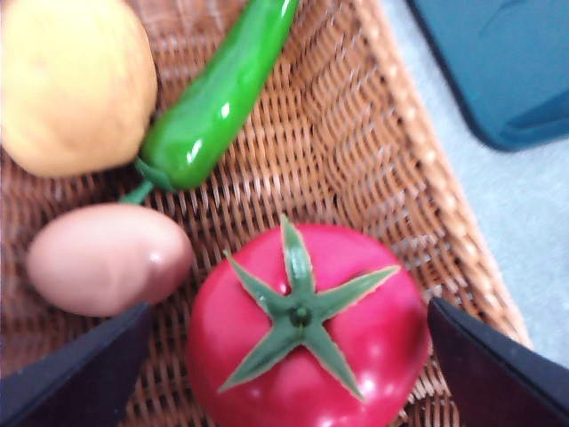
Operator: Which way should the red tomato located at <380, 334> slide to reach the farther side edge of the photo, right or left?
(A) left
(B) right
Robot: A
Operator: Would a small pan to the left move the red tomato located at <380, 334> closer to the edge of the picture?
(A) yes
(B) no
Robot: A
